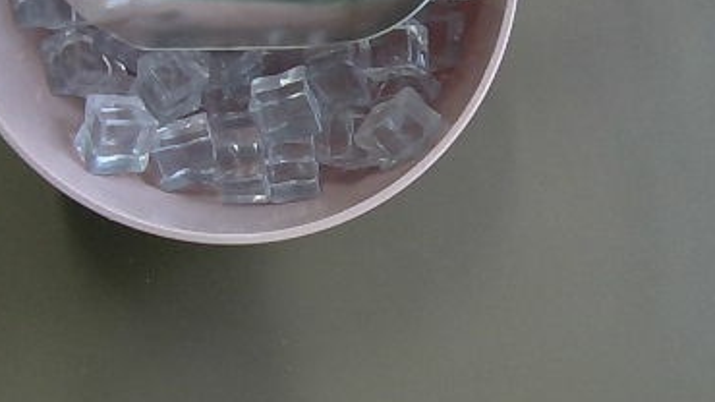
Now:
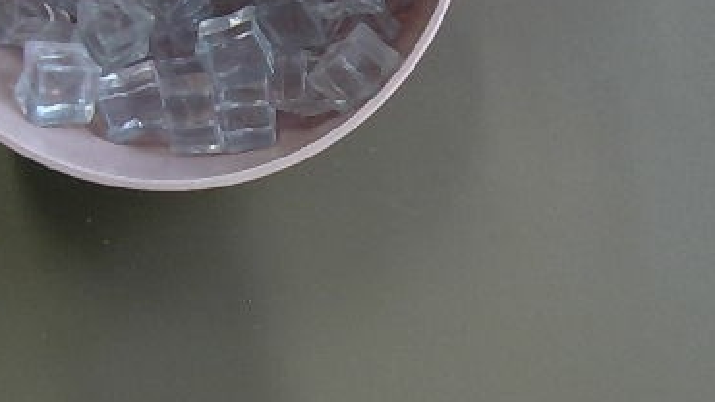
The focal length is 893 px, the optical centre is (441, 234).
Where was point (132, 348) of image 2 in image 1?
[168, 386]
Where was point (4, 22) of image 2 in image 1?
[65, 73]
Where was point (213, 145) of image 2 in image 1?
[259, 196]
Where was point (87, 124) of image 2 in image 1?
[141, 173]
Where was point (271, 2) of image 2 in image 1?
[321, 64]
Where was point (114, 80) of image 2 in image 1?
[168, 131]
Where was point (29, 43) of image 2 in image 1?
[91, 96]
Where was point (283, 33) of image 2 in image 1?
[331, 93]
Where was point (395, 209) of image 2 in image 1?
[426, 259]
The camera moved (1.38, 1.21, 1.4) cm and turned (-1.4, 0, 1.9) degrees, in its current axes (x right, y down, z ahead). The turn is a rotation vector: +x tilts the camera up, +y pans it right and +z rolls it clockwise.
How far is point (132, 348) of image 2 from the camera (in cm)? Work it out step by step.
Same point in image 1: (168, 386)
Lens distortion: small
Without the rotation = (168, 386) rotated by (1.4, 0, -1.9) degrees = (174, 373)
Parallax in x = 174 − 132 = 42 px
Pixels from centre = 174 − 441 = -267 px
Depth = (focal length × move right − pixels from centre × move ahead) ÷ parallax = (893 × 1.38 − (-267) × 1.4) ÷ 42 = (1232.34 − (-373.8)) ÷ 42 = 1606.14 ÷ 42 = 38.2 cm
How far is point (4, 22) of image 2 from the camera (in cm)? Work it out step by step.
Same point in image 1: (65, 73)
Lens distortion: small
Without the rotation = (65, 73) rotated by (1.4, 0, -1.9) degrees = (58, 63)
Parallax in x = 58 − 4 = 54 px
Pixels from centre = 58 − 441 = -383 px
Depth = (focal length × move right − pixels from centre × move ahead) ÷ parallax = (893 × 1.38 − (-383) × 1.4) ÷ 54 = (1232.34 − (-536.2)) ÷ 54 = 1768.54 ÷ 54 = 32.8 cm
